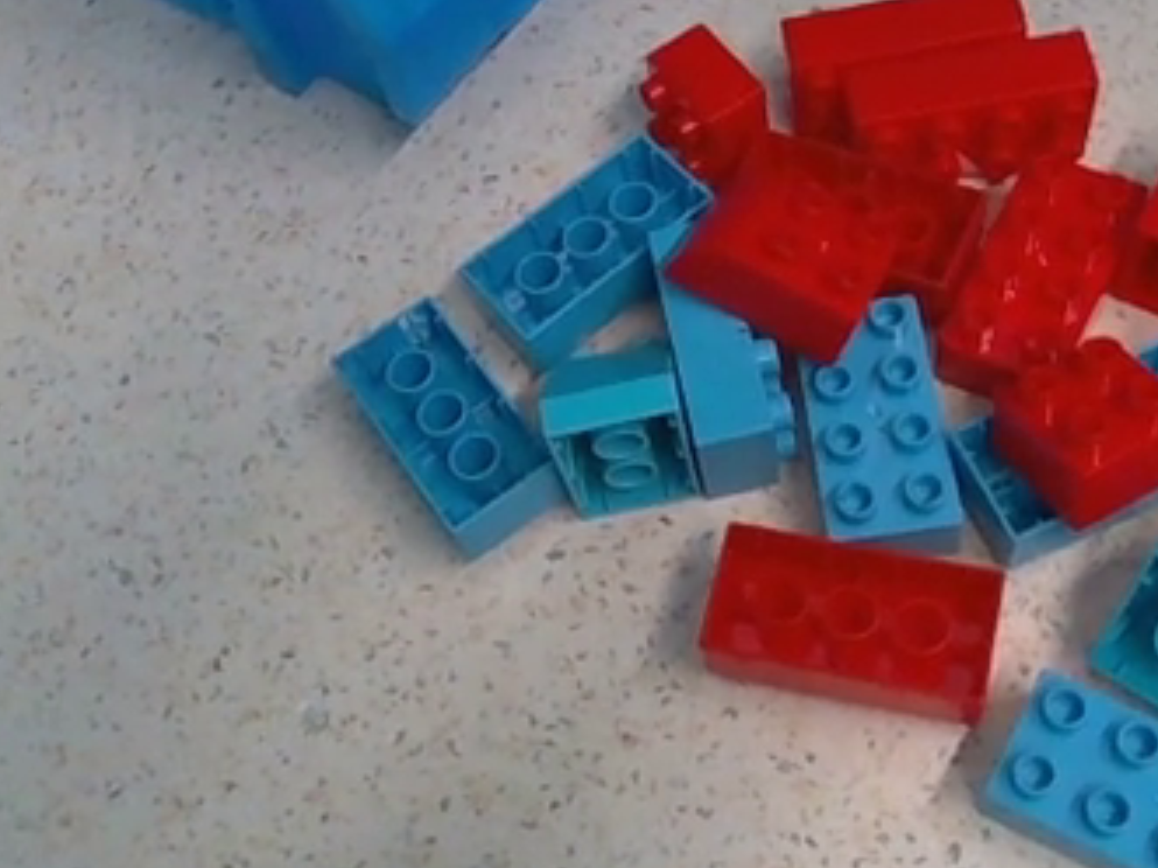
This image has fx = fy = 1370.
Prompt: Farther one, the red lego seen at (869, 624) or the light blue brick seen at (558, 274)?
Response: the light blue brick

Prompt: What would you say the width of the red lego seen at (869, 624) is? No need to be exact.
Response: approximately 3 centimetres

Prompt: Tell me how long the red lego seen at (869, 624) is, end to end. No need to be exact.
Response: approximately 6 centimetres

Prompt: The light blue lego seen at (1103, 782) is how far from the camera? No need to be exact.
Response: approximately 28 centimetres

